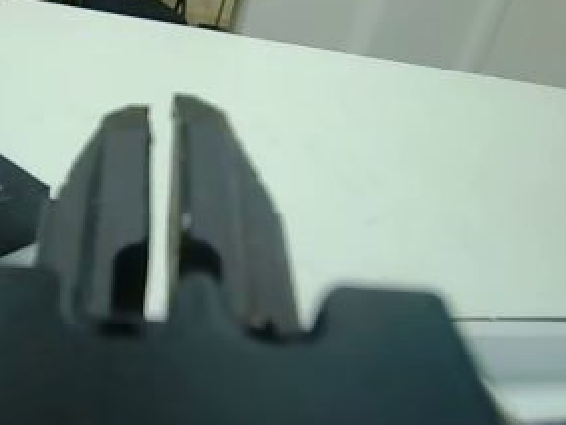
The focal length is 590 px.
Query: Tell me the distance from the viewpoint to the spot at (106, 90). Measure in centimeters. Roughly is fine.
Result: 40cm
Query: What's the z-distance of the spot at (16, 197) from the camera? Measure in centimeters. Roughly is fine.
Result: 20cm
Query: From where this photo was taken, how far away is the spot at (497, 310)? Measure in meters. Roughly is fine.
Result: 0.31m
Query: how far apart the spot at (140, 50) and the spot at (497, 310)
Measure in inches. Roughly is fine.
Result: 14in
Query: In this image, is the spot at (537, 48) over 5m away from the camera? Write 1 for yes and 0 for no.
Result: 0
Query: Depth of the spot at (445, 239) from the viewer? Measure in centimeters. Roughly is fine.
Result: 36cm
